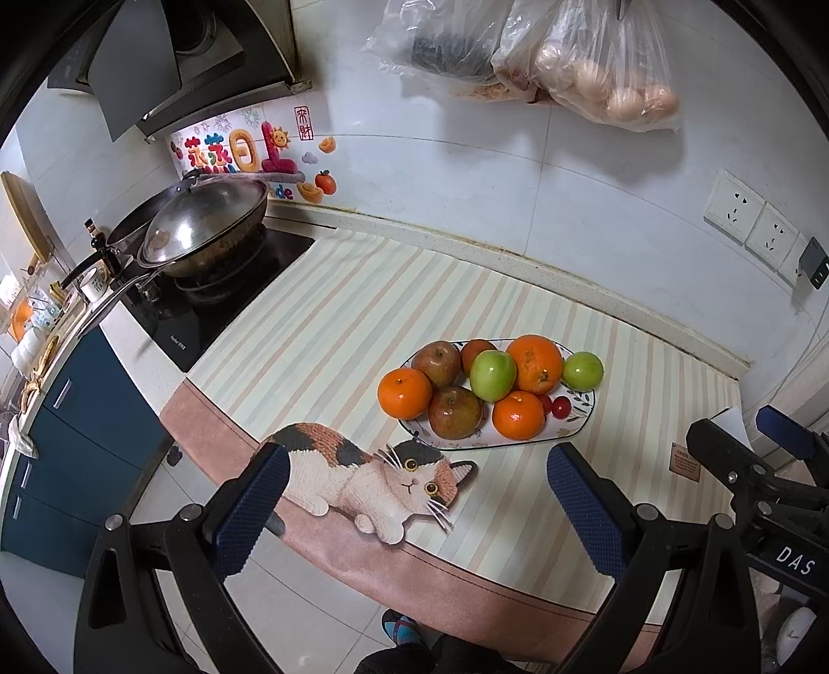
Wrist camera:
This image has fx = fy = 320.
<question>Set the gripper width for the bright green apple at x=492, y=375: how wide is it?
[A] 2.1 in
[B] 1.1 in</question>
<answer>[A] 2.1 in</answer>
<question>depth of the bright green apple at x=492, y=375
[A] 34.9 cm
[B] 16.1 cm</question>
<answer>[A] 34.9 cm</answer>
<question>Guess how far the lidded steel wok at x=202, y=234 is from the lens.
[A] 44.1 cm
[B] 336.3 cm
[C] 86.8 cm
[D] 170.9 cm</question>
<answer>[A] 44.1 cm</answer>
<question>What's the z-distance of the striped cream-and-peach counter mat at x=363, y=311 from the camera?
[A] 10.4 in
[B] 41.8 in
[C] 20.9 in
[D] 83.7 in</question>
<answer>[C] 20.9 in</answer>
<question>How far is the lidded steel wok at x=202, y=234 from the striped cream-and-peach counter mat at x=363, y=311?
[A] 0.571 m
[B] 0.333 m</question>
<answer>[B] 0.333 m</answer>
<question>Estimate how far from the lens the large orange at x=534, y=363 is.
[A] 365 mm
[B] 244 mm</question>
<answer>[A] 365 mm</answer>
